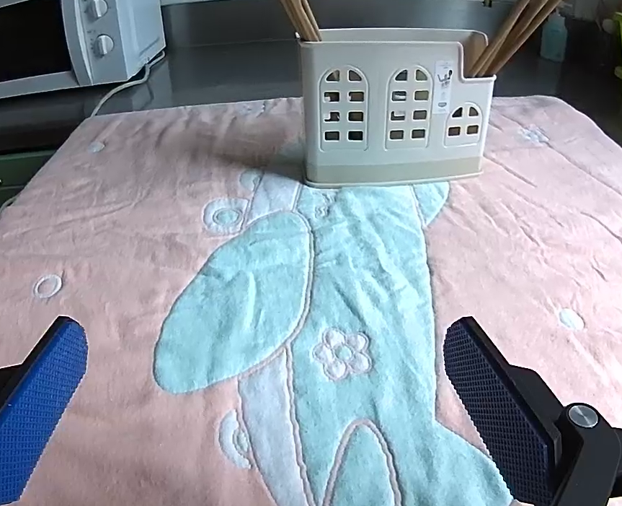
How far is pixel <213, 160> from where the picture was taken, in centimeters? 48.5 cm
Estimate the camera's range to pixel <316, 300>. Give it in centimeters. 31.5 cm
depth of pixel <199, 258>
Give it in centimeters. 34.8 cm
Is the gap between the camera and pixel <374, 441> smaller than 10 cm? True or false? False
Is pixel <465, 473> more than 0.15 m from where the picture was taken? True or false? True
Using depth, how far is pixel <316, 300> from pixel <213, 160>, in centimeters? 24.6 cm
